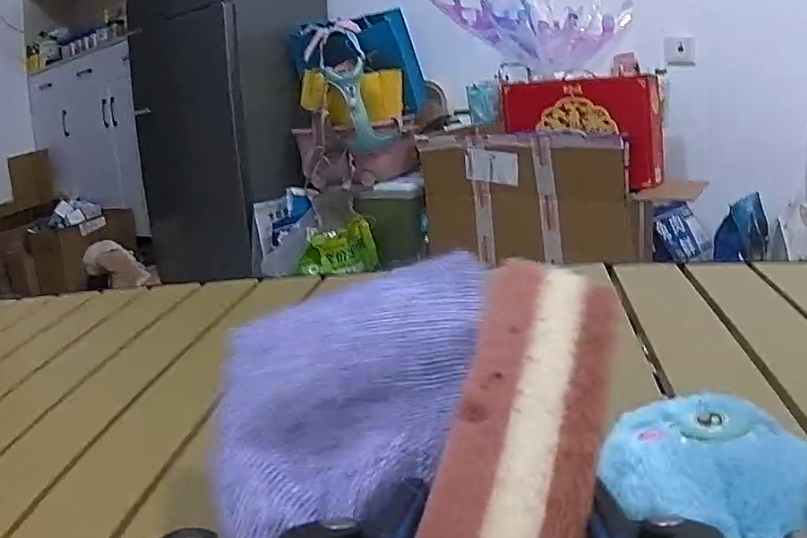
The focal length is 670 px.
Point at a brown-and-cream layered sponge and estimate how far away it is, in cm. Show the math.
Location: (521, 439)
Edge pixels: (441, 459), (592, 494)
Apparent size = sqrt((592 - 441)^2 + (494 - 459)^2) = 155 px
Actual size: about 2.9 cm
Depth = focal length * actual size / apparent size = 670 * 2.9 / 155 = 12.5 cm
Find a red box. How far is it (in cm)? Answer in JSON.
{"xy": [584, 125], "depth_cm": 159.0}
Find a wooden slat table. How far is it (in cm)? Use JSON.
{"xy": [15, 377], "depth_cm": 38.5}
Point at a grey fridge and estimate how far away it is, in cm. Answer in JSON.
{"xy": [221, 45], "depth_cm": 180.4}
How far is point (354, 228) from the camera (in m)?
1.964
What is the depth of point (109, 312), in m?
0.512
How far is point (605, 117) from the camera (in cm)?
156.4
